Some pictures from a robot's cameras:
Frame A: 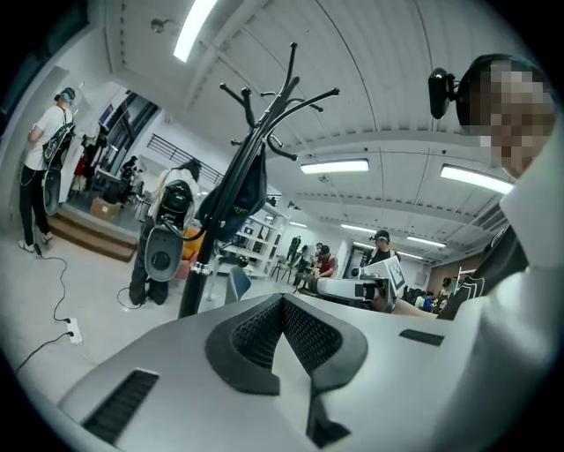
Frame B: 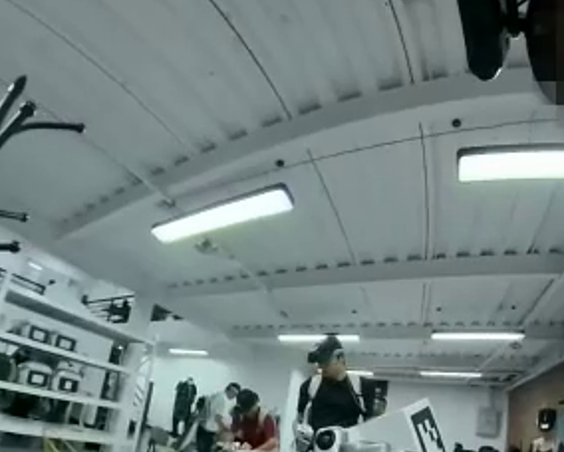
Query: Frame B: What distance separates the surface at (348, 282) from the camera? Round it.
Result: about 346cm
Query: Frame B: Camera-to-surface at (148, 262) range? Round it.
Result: about 362cm
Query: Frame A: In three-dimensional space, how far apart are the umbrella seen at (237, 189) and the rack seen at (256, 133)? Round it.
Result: about 17cm
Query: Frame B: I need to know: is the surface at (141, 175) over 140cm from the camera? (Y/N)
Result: Y
